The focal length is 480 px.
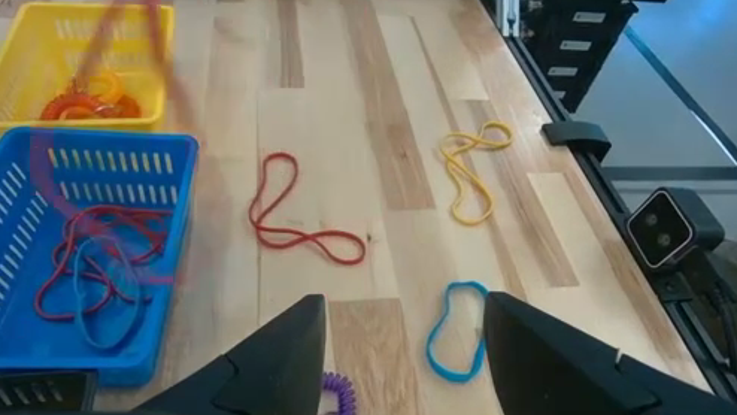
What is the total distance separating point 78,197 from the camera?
32.3cm

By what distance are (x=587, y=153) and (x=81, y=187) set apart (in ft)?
1.330

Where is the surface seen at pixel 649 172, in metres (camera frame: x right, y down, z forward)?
(1.029, -0.128, 1.766)

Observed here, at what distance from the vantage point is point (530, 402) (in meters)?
0.082

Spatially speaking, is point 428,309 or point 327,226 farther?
point 327,226

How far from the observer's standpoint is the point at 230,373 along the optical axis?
0.066m

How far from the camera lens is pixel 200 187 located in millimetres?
354

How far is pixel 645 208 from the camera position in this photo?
34.5cm

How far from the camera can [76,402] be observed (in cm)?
20.4

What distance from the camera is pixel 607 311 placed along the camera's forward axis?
1.062 ft

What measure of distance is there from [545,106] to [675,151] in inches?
67.93

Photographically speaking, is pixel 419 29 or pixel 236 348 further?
pixel 419 29

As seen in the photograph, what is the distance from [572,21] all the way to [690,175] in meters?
1.438

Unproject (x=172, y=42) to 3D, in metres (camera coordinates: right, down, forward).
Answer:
(-0.191, -0.160, 0.475)

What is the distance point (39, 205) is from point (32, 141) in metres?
0.042

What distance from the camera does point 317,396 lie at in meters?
0.092

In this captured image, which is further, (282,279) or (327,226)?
(327,226)

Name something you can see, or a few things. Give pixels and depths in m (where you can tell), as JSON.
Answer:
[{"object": "purple coiled band", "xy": [333, 414]}, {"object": "yellow band", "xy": [473, 170]}, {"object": "yellow basket", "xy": [75, 60], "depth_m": 0.411}, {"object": "red band", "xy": [308, 236]}, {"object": "blue band", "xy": [455, 329]}]
